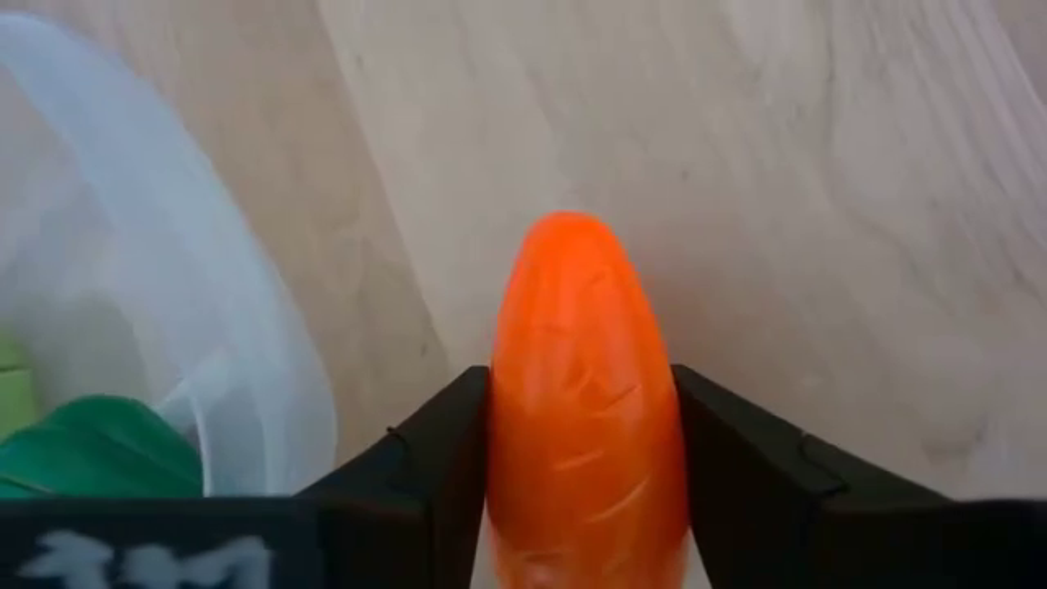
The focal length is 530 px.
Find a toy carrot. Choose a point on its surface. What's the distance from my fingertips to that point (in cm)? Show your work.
Where the fingertips would meet: at (577, 386), depth ≈ 10.9 cm
Toy carrot: at (586, 480), depth ≈ 8.3 cm
Forward = object depth − fingertip depth = 8.3 − 10.9 = -2.6 cm
Right of the fingertips ≈ -0.1 cm
Down from the fingertips ≈ 1.0 cm
Distance = √(forward² + right² + down²) = √((-2.6)² + (-0.1)² + 1.0²) = 2.8 cm
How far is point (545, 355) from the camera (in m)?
0.087
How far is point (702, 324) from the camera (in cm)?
12.1
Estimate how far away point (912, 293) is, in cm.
11.1
